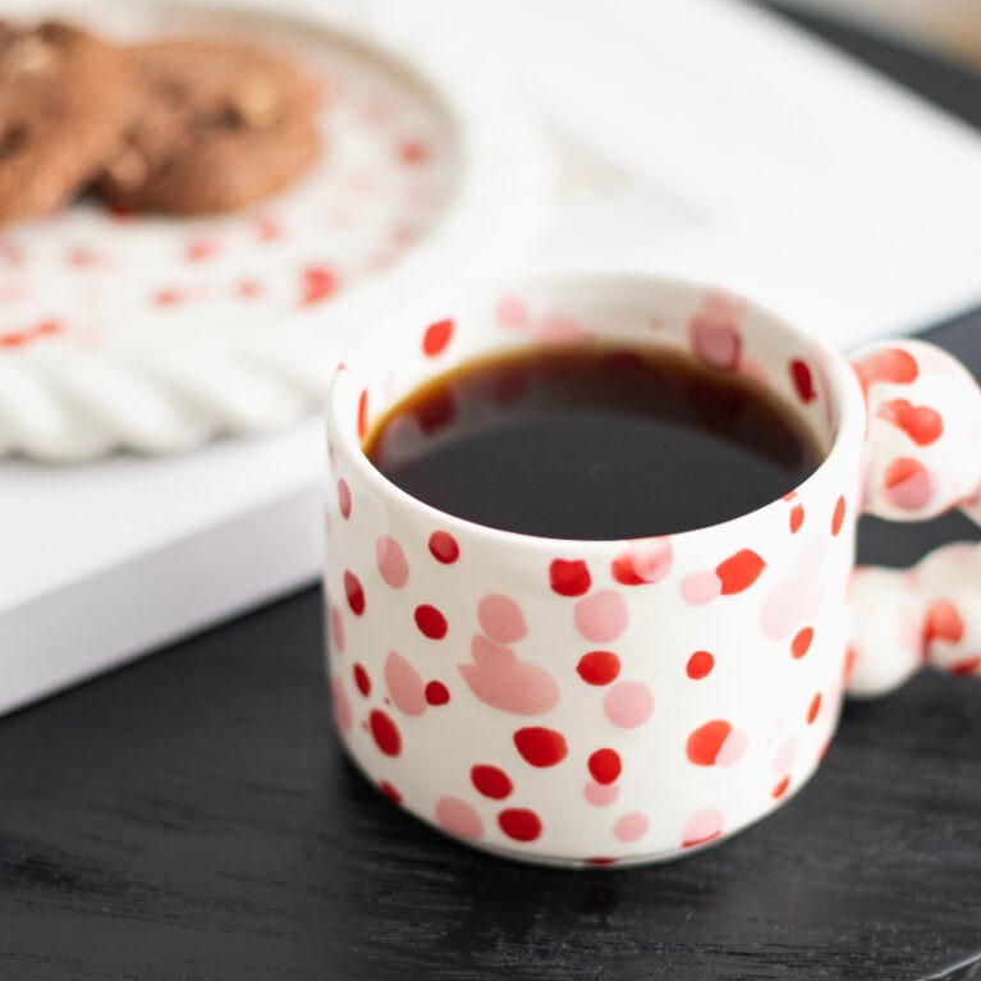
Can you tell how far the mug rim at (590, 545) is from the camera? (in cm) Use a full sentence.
Seen from the camera, the mug rim at (590, 545) lies at a depth of 41.2 centimetres.
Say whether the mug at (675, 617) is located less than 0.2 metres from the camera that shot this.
No
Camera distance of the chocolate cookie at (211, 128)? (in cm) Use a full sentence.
The chocolate cookie at (211, 128) lies at roughly 58.4 centimetres from the camera.
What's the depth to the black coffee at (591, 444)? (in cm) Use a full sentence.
Relative to the camera, the black coffee at (591, 444) sits at a depth of 45.9 centimetres.
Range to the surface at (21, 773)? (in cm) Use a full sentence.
The distance between the lens and the surface at (21, 773) is 47.0 centimetres.
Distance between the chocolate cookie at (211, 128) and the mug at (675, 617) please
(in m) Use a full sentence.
Measured in 3D, the distance from the chocolate cookie at (211, 128) to the mug at (675, 617) is 0.210 metres.
